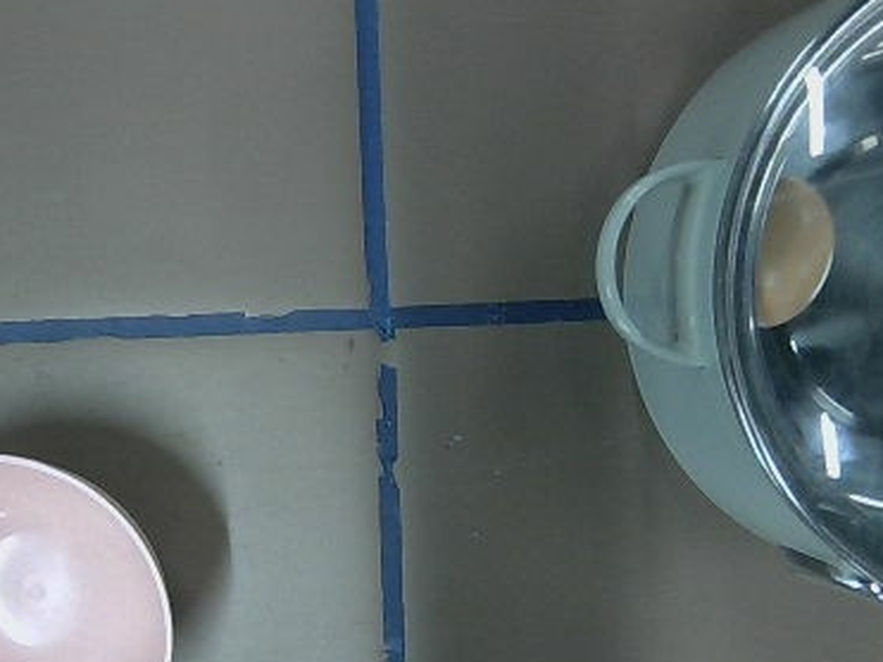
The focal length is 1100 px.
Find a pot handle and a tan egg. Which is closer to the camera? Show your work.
Pot handle: pixel (703, 175), depth ≈ 38.4 cm
Tan egg: pixel (798, 241), depth ≈ 43.2 cm
Comparison: 38.4 < 43.2
Answer: pot handle
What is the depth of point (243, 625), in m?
0.525
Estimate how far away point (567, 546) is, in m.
0.521
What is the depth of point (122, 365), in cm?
51.1
